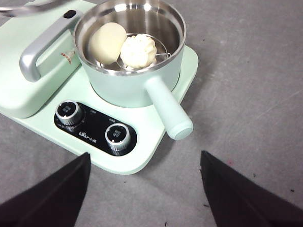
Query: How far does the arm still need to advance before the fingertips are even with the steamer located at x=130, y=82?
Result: 18.1 cm
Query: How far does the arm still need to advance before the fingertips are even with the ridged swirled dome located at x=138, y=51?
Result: 23.3 cm
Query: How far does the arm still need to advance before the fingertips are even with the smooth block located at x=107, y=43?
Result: 24.2 cm
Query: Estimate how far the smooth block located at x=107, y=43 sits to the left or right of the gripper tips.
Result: Left: 5.4 cm
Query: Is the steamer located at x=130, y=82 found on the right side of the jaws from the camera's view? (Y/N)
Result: N
